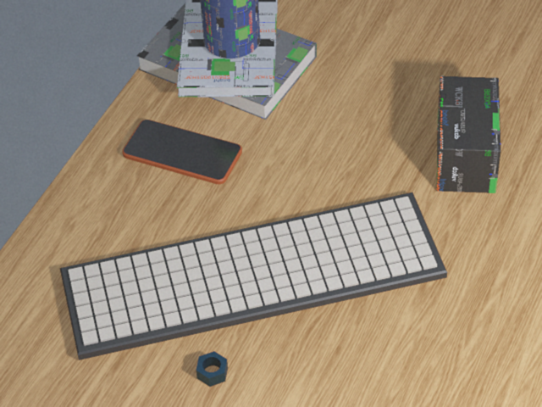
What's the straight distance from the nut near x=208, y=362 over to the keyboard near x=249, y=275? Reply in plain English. roughly 0.12 m
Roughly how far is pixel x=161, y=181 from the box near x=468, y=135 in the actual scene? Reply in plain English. roughly 0.38 m
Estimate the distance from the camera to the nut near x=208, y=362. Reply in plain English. Approximately 1.66 m.
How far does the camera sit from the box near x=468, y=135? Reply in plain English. Roughly 1.79 m.
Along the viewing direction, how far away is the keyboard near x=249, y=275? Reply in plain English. I'd say 1.73 m.
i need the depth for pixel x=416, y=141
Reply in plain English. 1.89 m from the camera.
